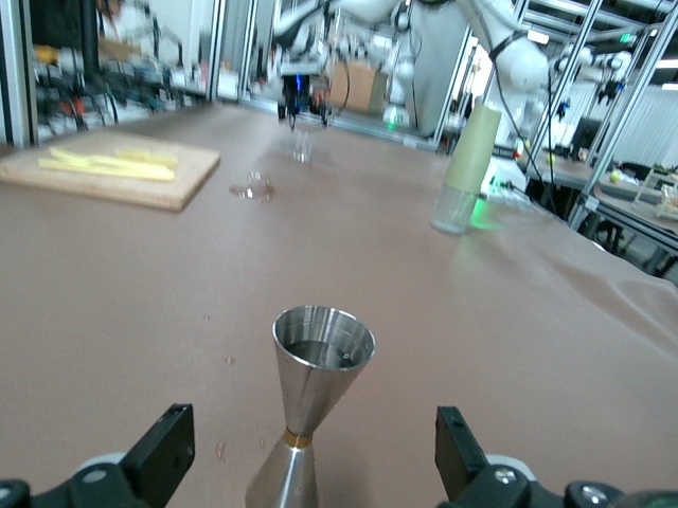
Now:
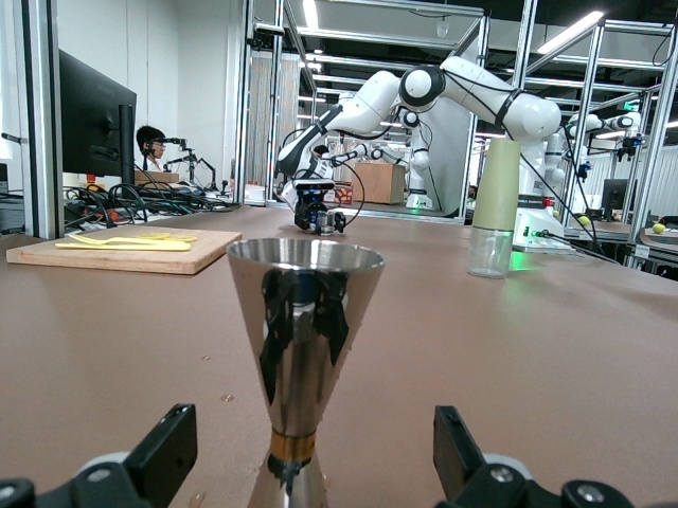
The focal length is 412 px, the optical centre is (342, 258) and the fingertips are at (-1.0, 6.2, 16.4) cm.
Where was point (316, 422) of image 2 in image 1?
[318, 423]
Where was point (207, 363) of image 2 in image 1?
[206, 323]
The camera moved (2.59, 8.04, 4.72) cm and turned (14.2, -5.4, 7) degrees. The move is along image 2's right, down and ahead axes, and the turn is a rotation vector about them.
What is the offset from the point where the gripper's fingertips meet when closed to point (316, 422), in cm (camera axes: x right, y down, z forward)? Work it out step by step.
Same point in image 1: (318, 423)
Lens distortion: small
Without the rotation = (318, 423) rotated by (-14.2, 5.4, -7) degrees = (387, 557)
Disparity in y = 557 - 422 = 135 px
Pixels from centre = 557 - 258 = 299 px
Depth = (focal length * move down - pixels from centre * move ahead) / disparity = (412 * 8.04 - 299 * 4.72) / 135 = (3312.48 - 1411.28) / 135 = 1901.2 / 135 = 14.1 cm
Right of the camera = (x - centre x) * depth / focal length = (316 - 342) * 14.1 / 412 = -0.9 cm
Down from the camera = (y - centre y) * depth / focal length = (422 - 258) * 14.1 / 412 = 5.6 cm
Offset = (right, down, depth) - fingertips = (-0.9, 5.6, 14.1) - (-1.0, 6.2, 16.4) = (0.1, -0.6, -2.3) cm
Between the fingers? yes
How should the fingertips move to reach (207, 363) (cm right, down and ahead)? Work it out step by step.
Same point in image 1: (206, 323)
Lens distortion: small
Without the rotation = (206, 323) rotated by (-14.2, 5.4, -7) degrees = (255, 446)
Disparity in y = 446 - 363 = 83 px
Pixels from centre = 446 - 258 = 188 px
Depth = (focal length * move down - pixels from centre * move ahead) / disparity = (412 * 8.04 - 188 * 4.72) / 83 = (3312.48 - 887.36) / 83 = 2425.12 / 83 = 29.2 cm
Right of the camera = (x - centre x) * depth / focal length = (207 - 342) * 29.2 / 412 = -9.6 cm
Down from the camera = (y - centre y) * depth / focal length = (363 - 258) * 29.2 / 412 = 7.4 cm
Offset = (right, down, depth) - fingertips = (-9.6, 7.4, 29.2) - (-1.0, 6.2, 16.4) = (-8.6, 1.2, 12.8) cm
Between the fingers? no
